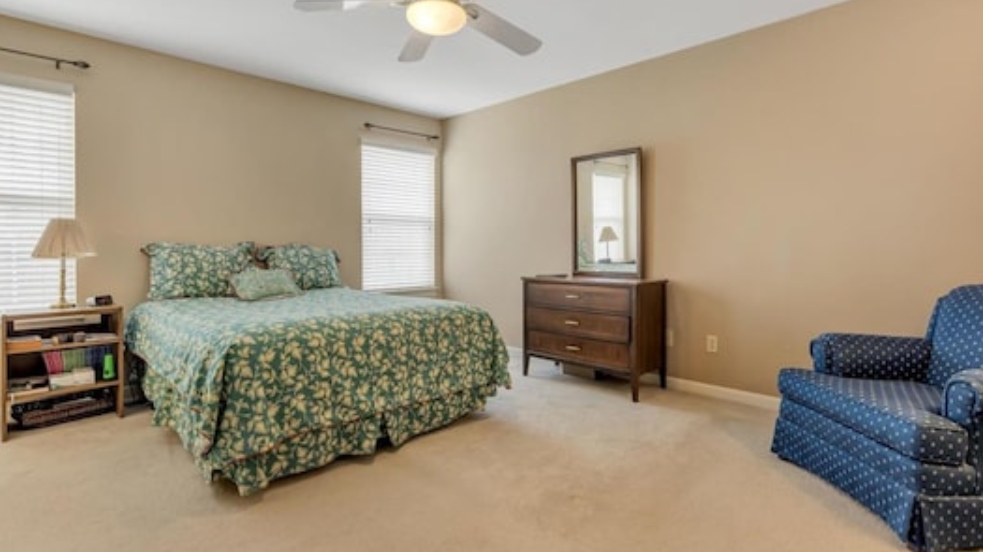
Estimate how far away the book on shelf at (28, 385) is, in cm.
301.6
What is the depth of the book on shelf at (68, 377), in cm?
309.5
